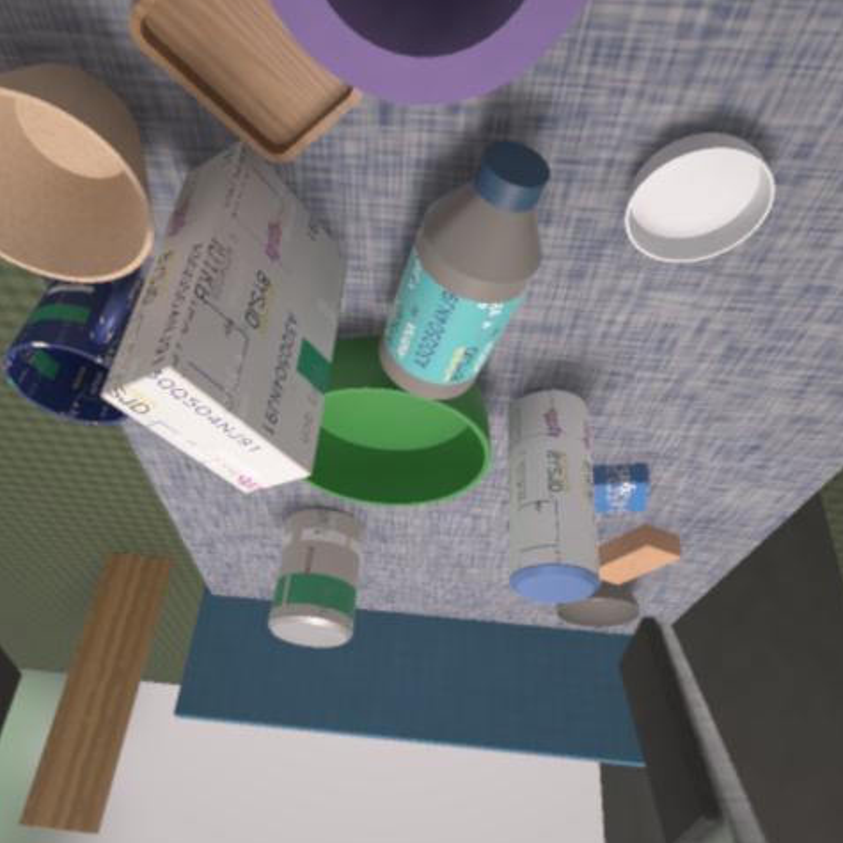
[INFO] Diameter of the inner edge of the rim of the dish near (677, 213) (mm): 60
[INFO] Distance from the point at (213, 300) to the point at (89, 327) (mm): 128
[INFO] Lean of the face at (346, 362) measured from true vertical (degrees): 8
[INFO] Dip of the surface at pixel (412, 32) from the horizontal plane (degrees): 90
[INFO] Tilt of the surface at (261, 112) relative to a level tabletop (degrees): 0
